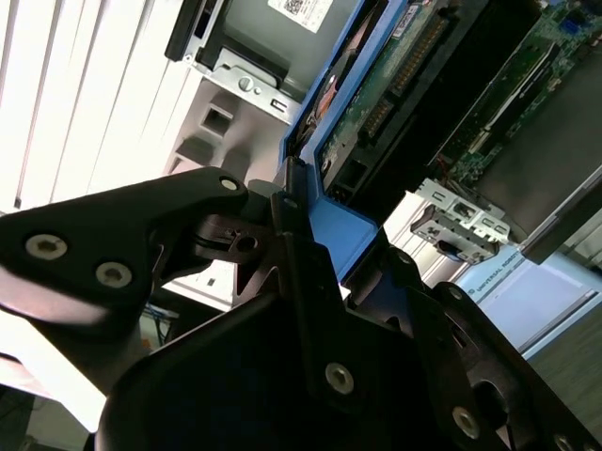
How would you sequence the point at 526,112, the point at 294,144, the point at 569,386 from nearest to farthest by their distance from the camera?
the point at 294,144 < the point at 526,112 < the point at 569,386

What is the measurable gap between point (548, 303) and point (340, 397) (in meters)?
0.62

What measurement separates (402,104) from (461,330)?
0.07m

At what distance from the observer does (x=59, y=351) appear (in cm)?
6.3

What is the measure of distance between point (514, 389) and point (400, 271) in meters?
0.04

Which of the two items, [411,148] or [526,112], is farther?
[526,112]

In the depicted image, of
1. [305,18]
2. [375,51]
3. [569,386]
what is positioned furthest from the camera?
[569,386]

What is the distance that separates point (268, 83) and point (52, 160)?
0.36 m

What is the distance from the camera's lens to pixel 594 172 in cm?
30.1

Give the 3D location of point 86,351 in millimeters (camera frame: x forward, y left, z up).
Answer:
(65, 38, -23)

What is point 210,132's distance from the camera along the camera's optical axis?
1.322 ft

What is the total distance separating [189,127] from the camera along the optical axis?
1.434ft

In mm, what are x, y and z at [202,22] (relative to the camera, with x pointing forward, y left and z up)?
(242, 64, 132)

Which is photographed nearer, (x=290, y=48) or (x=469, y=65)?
(x=469, y=65)

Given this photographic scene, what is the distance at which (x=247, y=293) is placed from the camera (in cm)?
10.5

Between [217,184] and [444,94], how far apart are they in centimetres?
7.7

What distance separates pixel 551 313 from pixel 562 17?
41.2cm

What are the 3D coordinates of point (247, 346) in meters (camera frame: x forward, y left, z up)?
(0.071, 0.010, -0.024)

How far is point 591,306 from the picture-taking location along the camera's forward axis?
1.823 ft

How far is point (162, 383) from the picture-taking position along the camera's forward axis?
0.191 feet

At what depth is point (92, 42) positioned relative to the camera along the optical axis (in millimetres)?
398

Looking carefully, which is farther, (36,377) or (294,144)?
(294,144)

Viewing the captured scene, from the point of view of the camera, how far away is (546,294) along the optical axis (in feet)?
1.78
